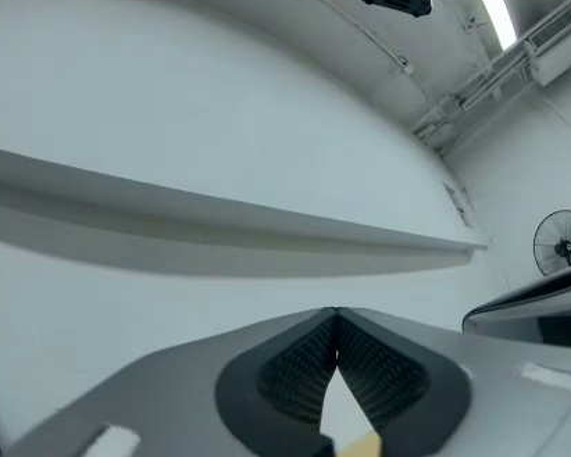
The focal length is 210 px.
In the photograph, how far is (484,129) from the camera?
180.6 centimetres

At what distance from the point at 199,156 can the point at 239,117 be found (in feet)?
0.830

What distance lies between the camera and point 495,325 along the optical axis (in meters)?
0.086

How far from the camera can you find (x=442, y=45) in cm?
119.7

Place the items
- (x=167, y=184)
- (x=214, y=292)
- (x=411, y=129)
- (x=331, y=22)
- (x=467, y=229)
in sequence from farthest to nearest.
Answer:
1. (x=411, y=129)
2. (x=467, y=229)
3. (x=331, y=22)
4. (x=214, y=292)
5. (x=167, y=184)

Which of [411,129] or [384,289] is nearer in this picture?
[384,289]

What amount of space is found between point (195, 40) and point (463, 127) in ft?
10.409

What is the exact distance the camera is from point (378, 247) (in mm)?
977

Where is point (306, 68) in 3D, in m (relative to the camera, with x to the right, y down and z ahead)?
(0.094, -1.143, 1.268)

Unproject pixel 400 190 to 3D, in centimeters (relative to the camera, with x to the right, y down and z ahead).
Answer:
(65.2, -21.2, 106.0)

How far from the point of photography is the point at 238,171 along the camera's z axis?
22.91 inches

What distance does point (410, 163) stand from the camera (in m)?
1.424

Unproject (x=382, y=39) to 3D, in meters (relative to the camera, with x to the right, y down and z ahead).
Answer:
(0.763, -1.690, 1.293)

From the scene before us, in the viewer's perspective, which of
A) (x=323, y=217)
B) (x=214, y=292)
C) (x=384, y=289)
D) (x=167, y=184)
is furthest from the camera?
(x=384, y=289)

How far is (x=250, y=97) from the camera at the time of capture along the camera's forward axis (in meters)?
0.779

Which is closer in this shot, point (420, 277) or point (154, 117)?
point (154, 117)

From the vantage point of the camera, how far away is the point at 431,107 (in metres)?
1.795

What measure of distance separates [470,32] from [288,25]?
1.776 metres

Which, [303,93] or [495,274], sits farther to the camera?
[495,274]

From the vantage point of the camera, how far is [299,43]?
1368mm

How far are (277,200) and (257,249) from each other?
178mm

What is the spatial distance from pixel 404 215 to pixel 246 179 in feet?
2.626

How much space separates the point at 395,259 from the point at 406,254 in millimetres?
135
